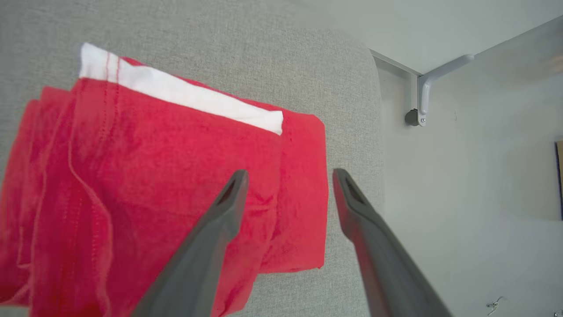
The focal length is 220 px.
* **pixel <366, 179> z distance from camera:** 313 mm
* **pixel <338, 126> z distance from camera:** 306 mm
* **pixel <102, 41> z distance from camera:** 191 mm
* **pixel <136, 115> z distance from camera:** 133 mm
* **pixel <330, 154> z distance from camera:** 291 mm
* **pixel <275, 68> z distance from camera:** 273 mm
